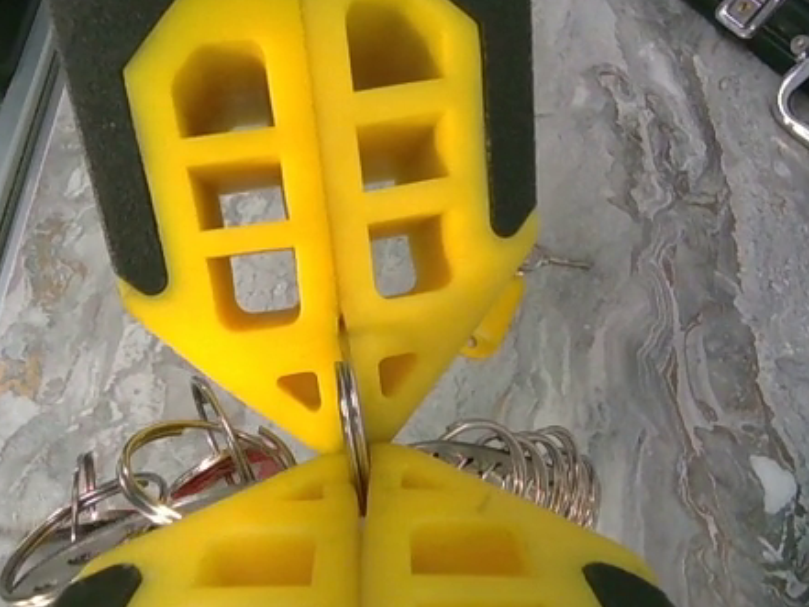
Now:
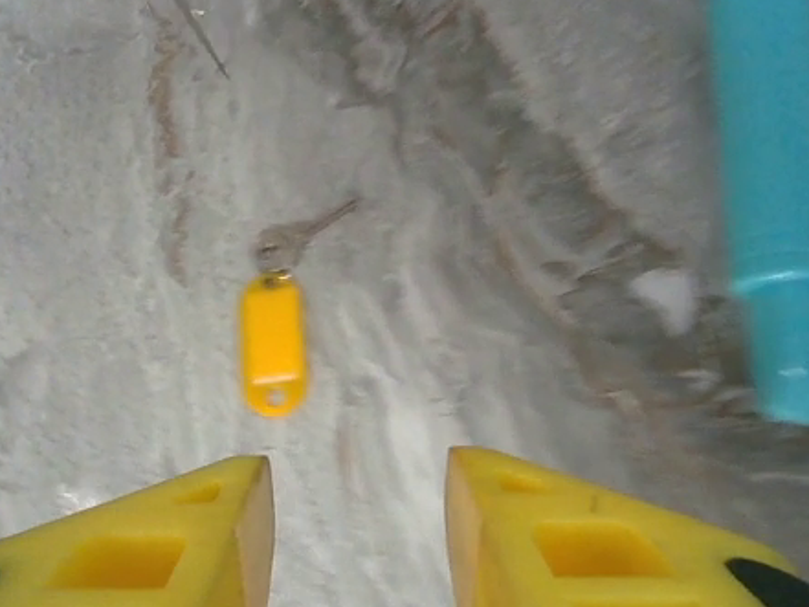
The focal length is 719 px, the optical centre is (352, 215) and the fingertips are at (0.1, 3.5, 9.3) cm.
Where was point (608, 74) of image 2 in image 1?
[801, 319]
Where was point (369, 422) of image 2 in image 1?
[524, 405]
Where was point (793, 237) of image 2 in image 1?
out of view
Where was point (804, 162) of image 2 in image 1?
out of view
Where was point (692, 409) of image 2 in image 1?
[755, 566]
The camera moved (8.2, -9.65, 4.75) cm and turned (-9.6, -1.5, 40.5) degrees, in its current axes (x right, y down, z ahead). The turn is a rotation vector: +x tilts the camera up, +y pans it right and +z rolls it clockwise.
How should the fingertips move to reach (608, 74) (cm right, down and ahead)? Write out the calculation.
In image 1: (801, 319)
Lens distortion: small
With the camera's turn undone = (801, 319) rotated by (9.6, 1.5, -40.5) degrees = (755, -128)
Parallax in y = -128 − 74 = -202 px
Pixels from centre = -128 − 215 = -343 px
Depth = (focal length × move down − pixels from centre × move ahead) / parallax = (719 × (-9.65) − (-343) × 4.75) / (-202) = (-6938.35 − (-1629.25)) / (-202) = -5309.1 / (-202) = 26.3 cm
Right of the camera = (x − centre x) × depth / focal length = (608 − 352) × 26.3 / 719 = 9.4 cm
Down from the camera = (y − centre y) × depth / focal length = (74 − 215) × 26.3 / 719 = -5.2 cm
Offset = (right, down, depth) − fingertips = (9.4, -5.2, 26.3) − (0.1, 3.5, 9.3) = (9.3, -8.7, 17.0) cm
Between the fingers? no
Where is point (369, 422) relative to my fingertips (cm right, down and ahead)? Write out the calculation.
In image 1: (524, 405)
Lens distortion: small
With the camera's turn undone = (524, 405) rotated by (9.6, 1.5, -40.5) degrees = (581, 130)
Parallax in y = 130 − 422 = -292 px
Pixels from centre = 130 − 215 = -85 px
Depth = (focal length × move down − pixels from centre × move ahead) / parallax = (719 × (-9.65) − (-85) × 4.75) / (-292) = (-6938.35 − (-403.75)) / (-292) = -6534.6 / (-292) = 22.4 cm
Right of the camera = (x − centre x) × depth / focal length = (369 − 352) × 22.4 / 719 = 0.5 cm
Down from the camera = (y − centre y) × depth / focal length = (422 − 215) × 22.4 / 719 = 6.4 cm
Offset = (right, down, depth) − fingertips = (0.5, 6.4, 22.4) − (0.1, 3.5, 9.3) = (0.4, 2.9, 13.1) cm
Between the fingers? no
